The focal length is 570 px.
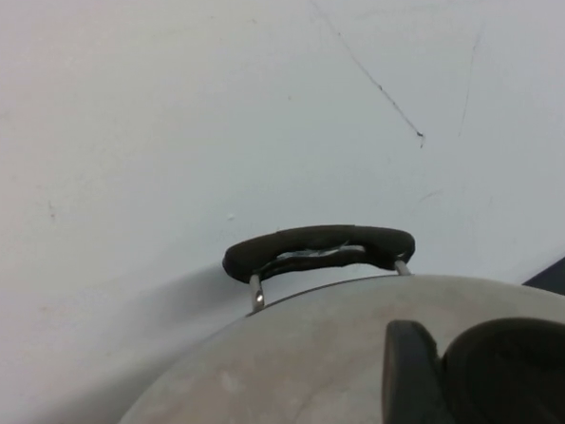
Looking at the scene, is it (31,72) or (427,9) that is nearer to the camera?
(31,72)

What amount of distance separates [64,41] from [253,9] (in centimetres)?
7.4

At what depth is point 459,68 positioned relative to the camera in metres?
0.314

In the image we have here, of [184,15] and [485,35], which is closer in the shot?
[184,15]

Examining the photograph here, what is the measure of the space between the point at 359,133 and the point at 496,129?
0.379 feet

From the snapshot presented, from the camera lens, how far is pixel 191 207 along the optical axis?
0.794 feet

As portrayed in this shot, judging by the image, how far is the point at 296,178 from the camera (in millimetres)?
269

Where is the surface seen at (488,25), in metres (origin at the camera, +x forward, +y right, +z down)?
(0.320, 0.113, -0.103)

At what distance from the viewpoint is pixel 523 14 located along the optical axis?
1.105 ft

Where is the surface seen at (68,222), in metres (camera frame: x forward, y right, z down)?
(0.215, -0.079, 0.004)

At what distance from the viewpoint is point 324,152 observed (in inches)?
10.81

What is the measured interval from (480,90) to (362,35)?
10.1 cm

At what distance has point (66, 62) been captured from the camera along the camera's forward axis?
19.7cm

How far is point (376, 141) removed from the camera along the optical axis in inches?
11.52

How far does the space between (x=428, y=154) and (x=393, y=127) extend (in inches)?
1.41

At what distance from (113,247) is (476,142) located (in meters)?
0.223

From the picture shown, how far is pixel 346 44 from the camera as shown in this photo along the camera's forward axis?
262mm

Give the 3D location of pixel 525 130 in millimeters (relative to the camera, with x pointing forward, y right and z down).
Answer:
(372, 157, -52)

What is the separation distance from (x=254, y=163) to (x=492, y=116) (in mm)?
169

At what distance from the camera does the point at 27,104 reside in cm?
19.4

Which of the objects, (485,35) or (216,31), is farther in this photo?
(485,35)
